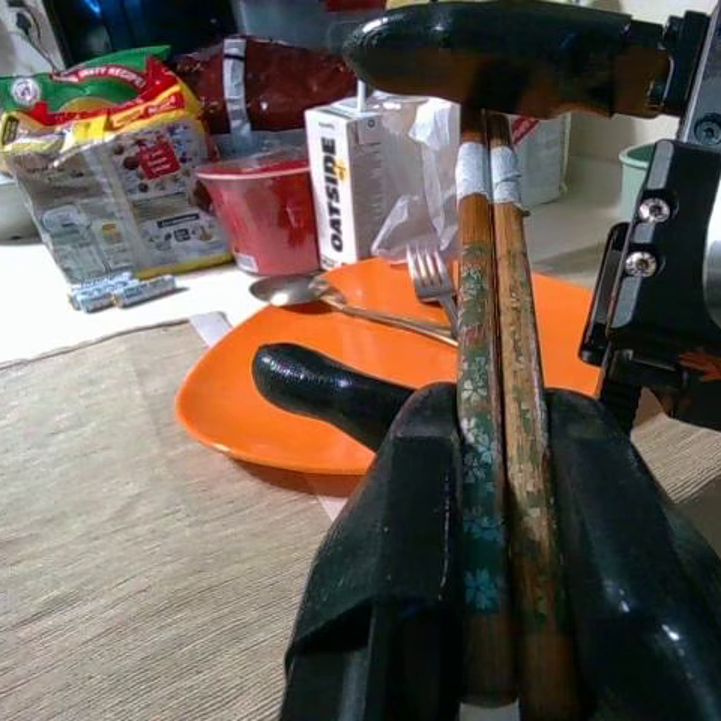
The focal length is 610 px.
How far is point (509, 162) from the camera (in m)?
0.136
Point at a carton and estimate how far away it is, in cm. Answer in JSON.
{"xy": [352, 171], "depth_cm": 41.7}
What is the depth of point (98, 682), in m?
0.182
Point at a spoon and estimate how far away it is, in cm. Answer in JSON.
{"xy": [335, 301], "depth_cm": 39.6}
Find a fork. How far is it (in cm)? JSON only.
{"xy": [434, 277], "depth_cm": 41.6}
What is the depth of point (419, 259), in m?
0.425
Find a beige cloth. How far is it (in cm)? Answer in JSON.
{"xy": [95, 497], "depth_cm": 26.0}
